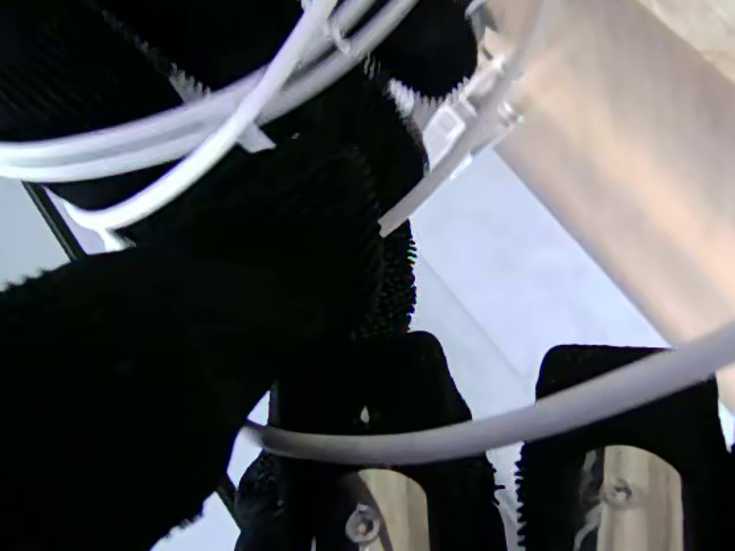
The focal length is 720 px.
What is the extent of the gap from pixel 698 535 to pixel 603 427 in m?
0.016

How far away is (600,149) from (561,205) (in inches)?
1.78

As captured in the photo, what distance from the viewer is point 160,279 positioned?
0.072 metres

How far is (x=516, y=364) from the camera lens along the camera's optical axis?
1.538 feet

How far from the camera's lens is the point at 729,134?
17.04 inches

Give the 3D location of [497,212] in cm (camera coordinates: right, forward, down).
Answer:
(9.1, 49.2, -4.3)

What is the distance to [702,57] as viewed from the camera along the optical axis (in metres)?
0.433

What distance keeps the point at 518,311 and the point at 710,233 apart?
0.433ft

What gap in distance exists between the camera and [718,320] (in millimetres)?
420

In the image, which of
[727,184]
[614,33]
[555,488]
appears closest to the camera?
[555,488]

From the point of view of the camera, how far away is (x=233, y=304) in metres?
0.076

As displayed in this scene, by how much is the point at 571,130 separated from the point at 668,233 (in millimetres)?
97

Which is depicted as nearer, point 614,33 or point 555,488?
point 555,488

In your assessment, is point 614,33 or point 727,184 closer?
point 727,184

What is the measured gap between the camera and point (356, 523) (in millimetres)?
74

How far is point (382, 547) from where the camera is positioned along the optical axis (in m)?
0.072

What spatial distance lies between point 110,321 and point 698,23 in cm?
41.2

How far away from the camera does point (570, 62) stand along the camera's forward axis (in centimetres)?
48.8

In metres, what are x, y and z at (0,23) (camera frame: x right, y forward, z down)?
(-0.041, 0.089, -0.029)

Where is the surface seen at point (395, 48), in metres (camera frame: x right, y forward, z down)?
(0.005, 0.120, -0.037)

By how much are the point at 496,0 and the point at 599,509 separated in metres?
0.511

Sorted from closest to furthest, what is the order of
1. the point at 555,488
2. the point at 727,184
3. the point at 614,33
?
the point at 555,488, the point at 727,184, the point at 614,33

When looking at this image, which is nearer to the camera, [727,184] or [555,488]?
[555,488]
